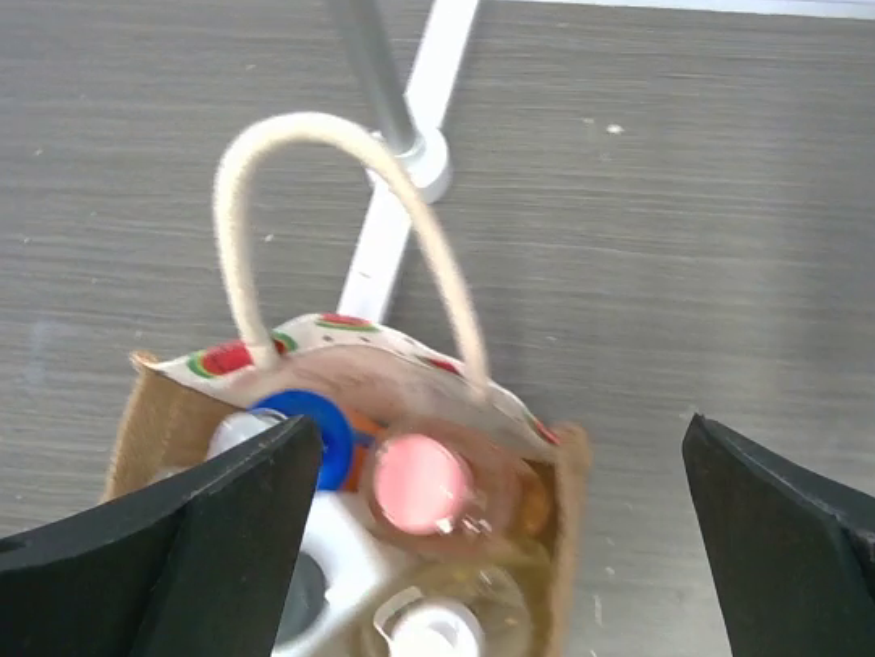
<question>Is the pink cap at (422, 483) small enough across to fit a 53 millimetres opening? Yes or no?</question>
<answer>yes</answer>
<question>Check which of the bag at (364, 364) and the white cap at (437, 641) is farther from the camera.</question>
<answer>the bag</answer>
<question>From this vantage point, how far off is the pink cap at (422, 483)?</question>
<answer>roughly 0.211 metres</answer>
